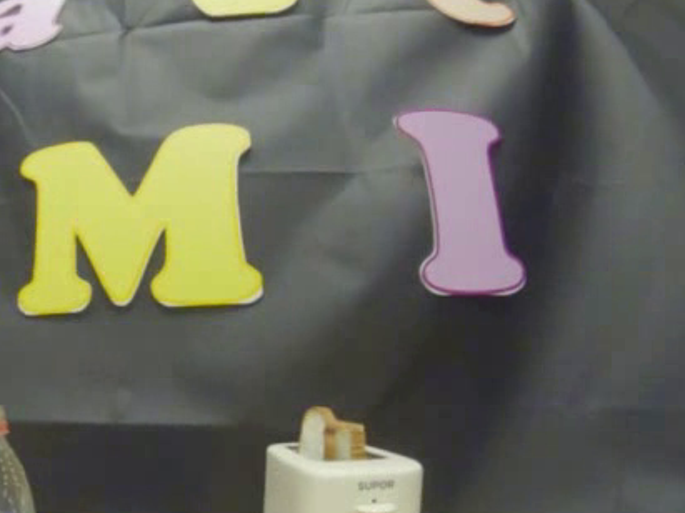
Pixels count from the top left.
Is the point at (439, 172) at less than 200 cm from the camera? Yes
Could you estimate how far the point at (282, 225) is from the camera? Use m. Around 0.741 m
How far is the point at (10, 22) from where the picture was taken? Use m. Around 0.931 m
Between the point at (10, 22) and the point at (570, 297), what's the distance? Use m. Around 1.213 m
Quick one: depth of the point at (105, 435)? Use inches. Around 24.0 in
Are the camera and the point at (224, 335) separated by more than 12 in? Yes
